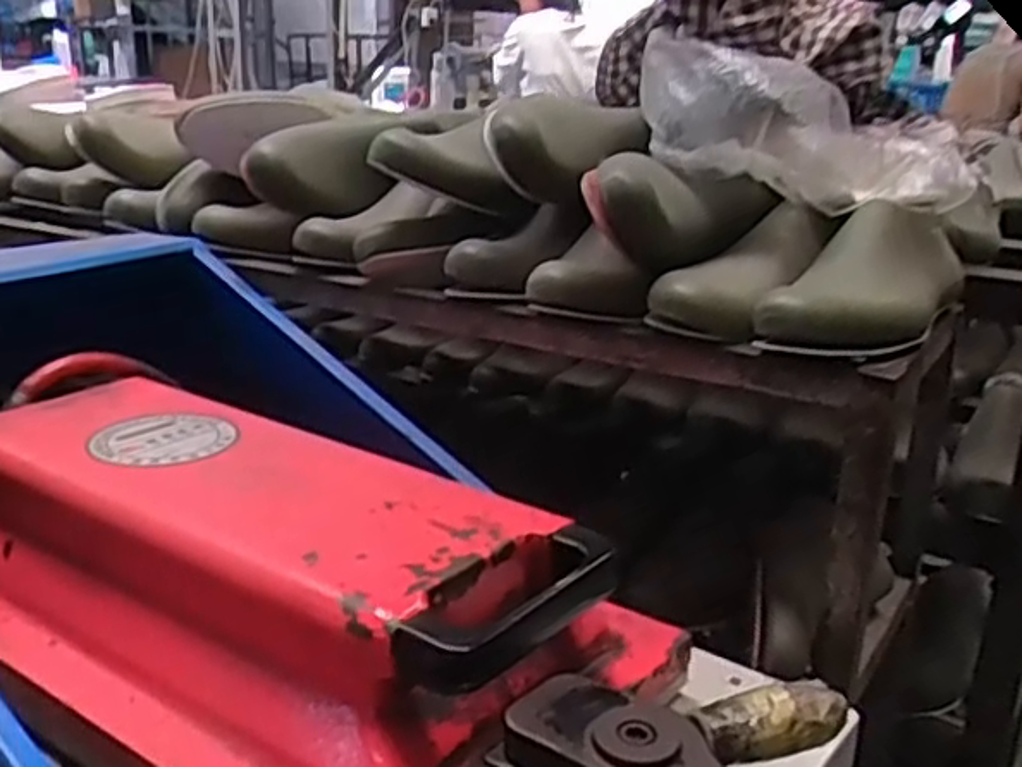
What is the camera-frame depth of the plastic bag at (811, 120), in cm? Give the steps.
Opposite edges: (639, 84), (977, 189)
True size across the line of sight ≈ 28.1 cm
Size in pixels = √((977 − 639)² + (189 − 84)²) = 354 px
Focal length ≈ 1030 px
Depth = focal length × true size / size in pixels = 1030 × 28.1 / 354 = 81.8 cm
